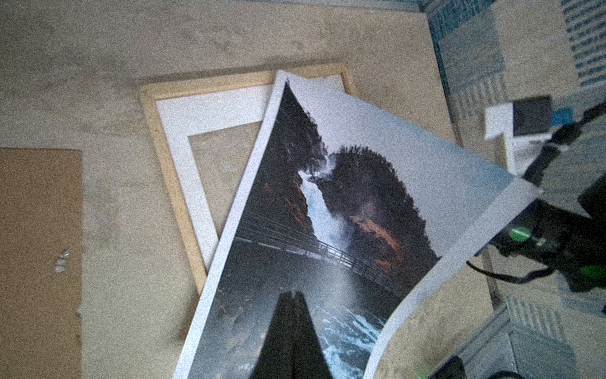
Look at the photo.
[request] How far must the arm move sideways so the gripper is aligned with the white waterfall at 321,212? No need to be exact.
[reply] Right by 5 centimetres.
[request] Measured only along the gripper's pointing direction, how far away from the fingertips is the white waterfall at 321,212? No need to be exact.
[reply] ~22 centimetres.
